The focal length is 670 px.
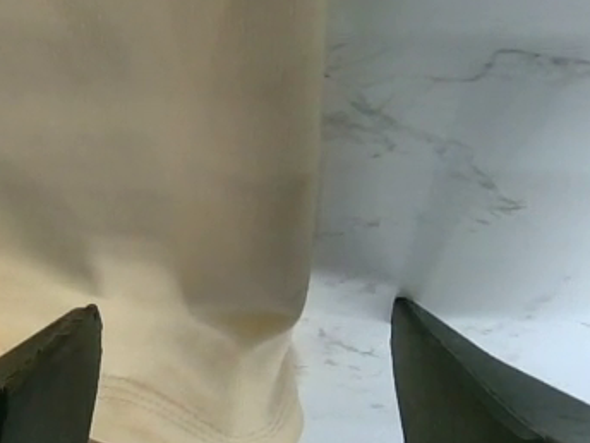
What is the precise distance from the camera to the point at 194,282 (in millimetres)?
139

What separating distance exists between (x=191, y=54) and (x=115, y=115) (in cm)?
2.0

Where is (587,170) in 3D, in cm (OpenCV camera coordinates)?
(4.5, -0.8, 10.6)

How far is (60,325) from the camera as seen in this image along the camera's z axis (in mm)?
124

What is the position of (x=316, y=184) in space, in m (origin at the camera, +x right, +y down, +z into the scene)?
(0.004, -0.006, 0.117)

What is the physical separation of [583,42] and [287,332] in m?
0.08

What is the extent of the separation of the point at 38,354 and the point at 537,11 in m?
0.09

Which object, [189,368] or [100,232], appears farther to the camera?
[189,368]

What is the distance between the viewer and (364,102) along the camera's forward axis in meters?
0.10

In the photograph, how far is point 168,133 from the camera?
108 mm

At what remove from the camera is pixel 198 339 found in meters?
0.15

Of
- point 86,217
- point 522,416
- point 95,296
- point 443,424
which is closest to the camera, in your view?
point 522,416

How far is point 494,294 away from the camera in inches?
5.49

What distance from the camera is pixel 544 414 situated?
0.282ft

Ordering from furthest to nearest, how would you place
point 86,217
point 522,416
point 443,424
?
point 86,217 → point 443,424 → point 522,416

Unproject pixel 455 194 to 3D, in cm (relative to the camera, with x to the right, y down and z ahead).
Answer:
(2.7, -0.4, 11.6)

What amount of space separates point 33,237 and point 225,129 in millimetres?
60

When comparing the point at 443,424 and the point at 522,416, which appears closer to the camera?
the point at 522,416

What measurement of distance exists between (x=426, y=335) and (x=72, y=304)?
87 millimetres

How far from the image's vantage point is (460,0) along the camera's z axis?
8.5 cm

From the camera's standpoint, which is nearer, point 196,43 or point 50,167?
point 196,43

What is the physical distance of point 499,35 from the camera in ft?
0.29
